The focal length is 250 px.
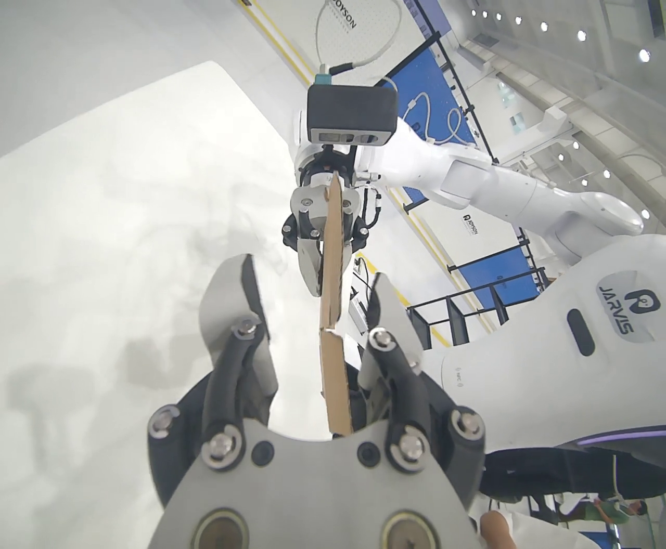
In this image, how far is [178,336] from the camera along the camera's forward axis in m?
0.315

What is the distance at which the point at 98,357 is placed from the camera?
24.5 centimetres

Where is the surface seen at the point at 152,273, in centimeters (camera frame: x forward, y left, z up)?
(31.5, 21.4, 0.7)

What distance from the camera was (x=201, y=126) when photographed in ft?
1.501

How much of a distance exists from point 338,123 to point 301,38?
3.139 meters

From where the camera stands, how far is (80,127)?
11.64 inches

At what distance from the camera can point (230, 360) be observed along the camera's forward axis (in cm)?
7.9

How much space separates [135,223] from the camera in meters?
0.318

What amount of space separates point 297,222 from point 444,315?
284.3 centimetres

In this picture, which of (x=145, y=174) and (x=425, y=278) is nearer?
(x=145, y=174)

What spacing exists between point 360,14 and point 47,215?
3.008 m

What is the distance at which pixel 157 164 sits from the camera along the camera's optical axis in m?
0.367

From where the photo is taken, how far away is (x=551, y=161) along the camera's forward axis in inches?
161.98

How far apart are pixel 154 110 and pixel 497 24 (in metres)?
7.157

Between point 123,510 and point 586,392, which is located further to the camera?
point 586,392

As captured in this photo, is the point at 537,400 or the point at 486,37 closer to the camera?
the point at 537,400

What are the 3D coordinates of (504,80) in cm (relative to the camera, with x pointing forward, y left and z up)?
(437.7, -354.5, 377.6)

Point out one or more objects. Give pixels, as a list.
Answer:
- carton [333, 363]
